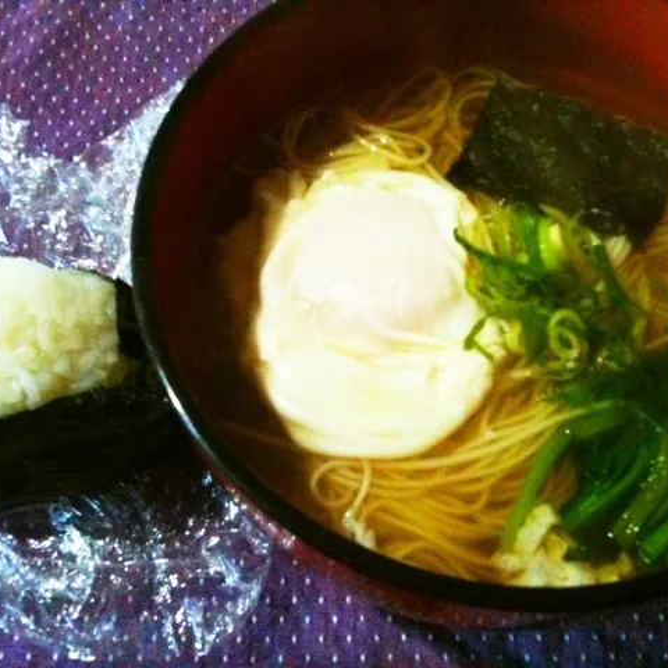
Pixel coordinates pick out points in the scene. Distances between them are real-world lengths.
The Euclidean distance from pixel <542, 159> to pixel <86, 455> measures 5 inches.
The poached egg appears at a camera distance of 13 inches.
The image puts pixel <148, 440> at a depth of 12 inches.
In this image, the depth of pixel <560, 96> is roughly 14 inches.
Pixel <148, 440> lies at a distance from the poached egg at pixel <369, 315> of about 2 inches.
